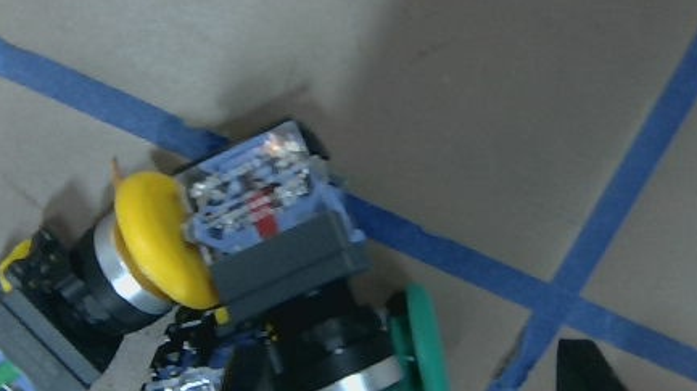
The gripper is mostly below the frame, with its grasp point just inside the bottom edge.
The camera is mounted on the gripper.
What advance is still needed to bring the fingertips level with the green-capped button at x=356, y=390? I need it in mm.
9 mm
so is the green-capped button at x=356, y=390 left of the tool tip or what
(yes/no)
yes
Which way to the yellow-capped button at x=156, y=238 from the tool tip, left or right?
left
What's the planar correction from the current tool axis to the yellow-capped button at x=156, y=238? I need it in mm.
left 59 mm, then up 26 mm
